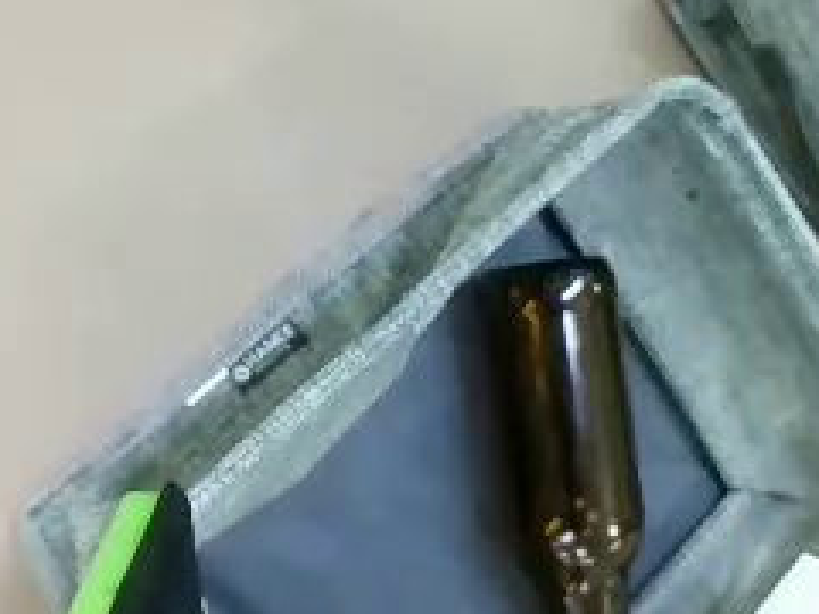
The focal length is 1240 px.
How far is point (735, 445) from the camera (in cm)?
52.9
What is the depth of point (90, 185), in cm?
44.9
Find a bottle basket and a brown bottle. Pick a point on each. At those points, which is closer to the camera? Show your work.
Bottle basket: pixel (220, 472), depth ≈ 34.9 cm
Brown bottle: pixel (564, 489), depth ≈ 46.6 cm
Compare the depths: 34.9 < 46.6
Closer: bottle basket
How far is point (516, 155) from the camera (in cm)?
47.5
